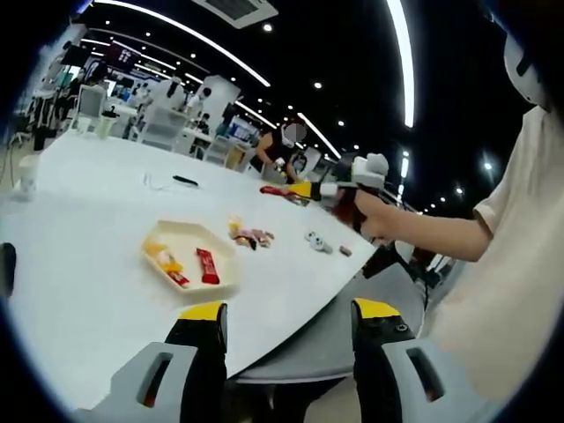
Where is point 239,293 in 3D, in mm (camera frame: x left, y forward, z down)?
(92, 346, 157)

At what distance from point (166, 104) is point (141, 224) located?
2.231 metres

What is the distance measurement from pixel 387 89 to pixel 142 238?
3578mm

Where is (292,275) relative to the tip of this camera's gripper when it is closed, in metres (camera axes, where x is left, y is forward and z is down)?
(-0.023, 0.397, 0.121)

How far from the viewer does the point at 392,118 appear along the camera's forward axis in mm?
2944

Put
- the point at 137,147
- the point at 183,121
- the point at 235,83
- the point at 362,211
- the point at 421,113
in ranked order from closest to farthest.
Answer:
1. the point at 362,211
2. the point at 137,147
3. the point at 183,121
4. the point at 421,113
5. the point at 235,83

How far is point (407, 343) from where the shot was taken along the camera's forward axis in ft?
0.172

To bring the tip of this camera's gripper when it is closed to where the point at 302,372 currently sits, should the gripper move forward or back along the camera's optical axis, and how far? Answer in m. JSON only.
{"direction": "forward", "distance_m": 0.033}

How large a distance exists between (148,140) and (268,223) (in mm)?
1621

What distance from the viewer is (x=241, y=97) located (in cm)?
508.5

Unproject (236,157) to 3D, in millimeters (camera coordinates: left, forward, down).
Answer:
(1047, 3818, -1269)

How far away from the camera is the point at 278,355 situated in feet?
0.874

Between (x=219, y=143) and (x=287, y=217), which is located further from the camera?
(x=219, y=143)

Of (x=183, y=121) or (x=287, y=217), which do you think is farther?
(x=183, y=121)

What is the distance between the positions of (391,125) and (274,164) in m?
3.144

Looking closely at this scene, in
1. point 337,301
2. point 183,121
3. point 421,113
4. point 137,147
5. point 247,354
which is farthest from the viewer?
point 421,113

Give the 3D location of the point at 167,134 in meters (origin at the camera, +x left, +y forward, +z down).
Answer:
(1.233, 1.550, -0.858)

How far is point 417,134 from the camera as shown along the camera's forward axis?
2781 mm

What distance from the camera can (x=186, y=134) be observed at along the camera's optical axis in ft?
7.914

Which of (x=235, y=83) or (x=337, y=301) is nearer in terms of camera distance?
(x=337, y=301)

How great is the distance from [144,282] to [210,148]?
9.734 ft

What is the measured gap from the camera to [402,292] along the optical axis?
0.335 m

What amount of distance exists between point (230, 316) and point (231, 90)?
6.271m

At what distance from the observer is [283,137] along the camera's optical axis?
69.72 inches

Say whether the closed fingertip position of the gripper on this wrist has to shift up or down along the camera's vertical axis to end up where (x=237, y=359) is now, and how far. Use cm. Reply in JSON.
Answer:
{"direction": "down", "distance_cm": 16.2}

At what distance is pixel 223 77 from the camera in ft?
14.423

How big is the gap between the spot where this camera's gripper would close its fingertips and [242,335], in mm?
209
